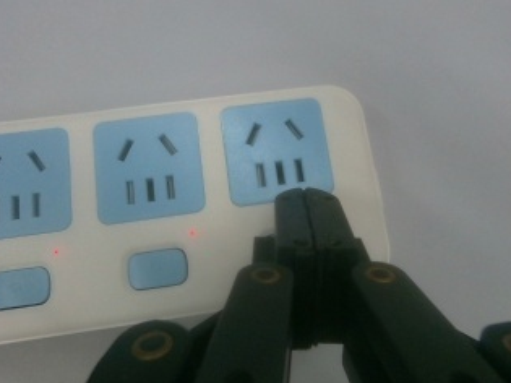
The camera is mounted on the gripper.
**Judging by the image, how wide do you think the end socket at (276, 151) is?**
3.3 cm

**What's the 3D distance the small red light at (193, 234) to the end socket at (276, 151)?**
3.8 cm

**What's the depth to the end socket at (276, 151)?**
11.6 cm

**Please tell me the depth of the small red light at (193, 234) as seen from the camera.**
11.0 cm

